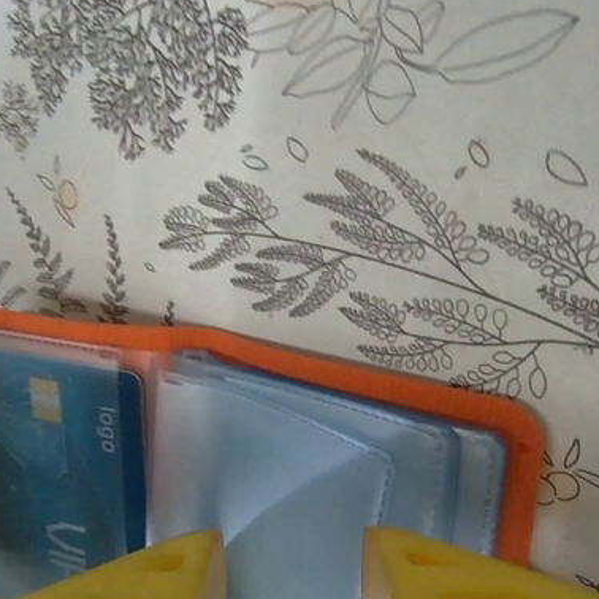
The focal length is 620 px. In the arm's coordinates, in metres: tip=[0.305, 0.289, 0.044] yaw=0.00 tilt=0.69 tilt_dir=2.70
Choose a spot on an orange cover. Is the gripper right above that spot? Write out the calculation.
Orange cover: pixel (488, 411)
Spot straight below the gripper: (365, 505)
Offset right in the image ~ 0.019 m
Offset up in the image ~ 0.018 m
Image right, in the arm's axes = (cos(yaw), sin(yaw)) = (cos(0.00), sin(0.00)) = (1.000, 0.000)
Image up, in the arm's axes = (-sin(yaw), cos(yaw)) = (0.000, 1.000)
Move = offset right * image right + offset up * image up = 0.019 * (1.000, 0.000) + 0.018 * (0.000, 1.000) = (0.019, 0.018) m
New position = tip + move = (0.305, 0.289) + (0.019, 0.018) = (0.324, 0.307) m
Length of the move = sqrt(0.019**2 + 0.018**2) = 0.026 m
Lined up (within 0.02 m)? 0.026 >= 0.02, so no
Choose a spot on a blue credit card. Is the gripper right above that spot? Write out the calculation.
Blue credit card: pixel (54, 427)
Spot straight below the gripper: (365, 505)
Offset right in the image ~ -0.078 m
Offset up in the image ~ 0.003 m
Image right, in the arm's axes = (cos(yaw), sin(yaw)) = (cos(0.00), sin(0.00)) = (1.000, 0.000)
Image up, in the arm's axes = (-sin(yaw), cos(yaw)) = (0.000, 1.000)
Move = offset right * image right + offset up * image up = -0.078 * (1.000, 0.000) + 0.003 * (0.000, 1.000) = (-0.078, 0.003) m
New position = tip + move = (0.305, 0.289) + (-0.078, 0.003) = (0.227, 0.292) m
Length of the move = sqrt((-0.078)**2 + 0.003**2) = 0.078 m
Lined up (within 0.02 m)? 0.078 >= 0.02, so no
